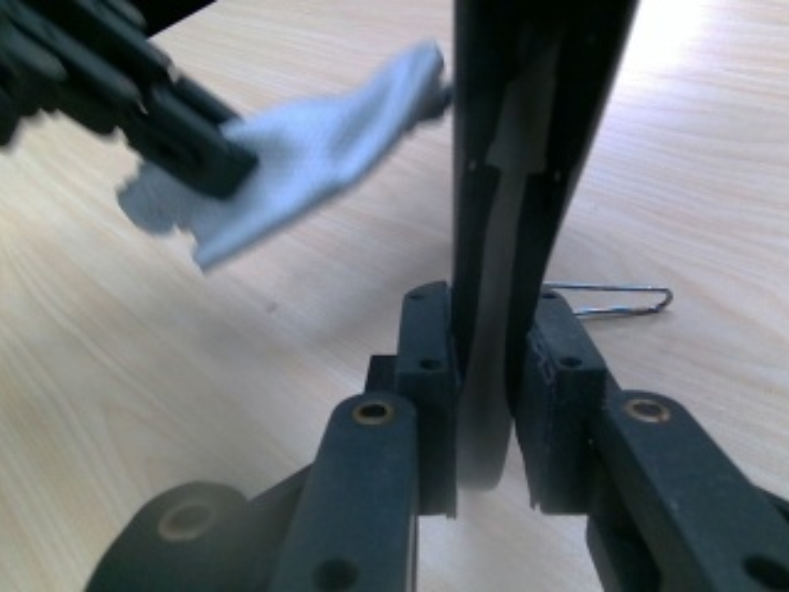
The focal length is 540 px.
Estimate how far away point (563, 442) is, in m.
0.076
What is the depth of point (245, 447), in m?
0.208
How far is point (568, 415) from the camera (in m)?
0.075
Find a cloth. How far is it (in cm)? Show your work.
Position in the image: (324, 139)
Endpoints: (271, 110), (316, 203)
Apparent size = sqrt((316 - 271)^2 + (203 - 110)^2) = 103 px
Actual size: about 3.7 cm
Depth = focal length * actual size / apparent size = 540 * 3.7 / 103 = 19.4 cm
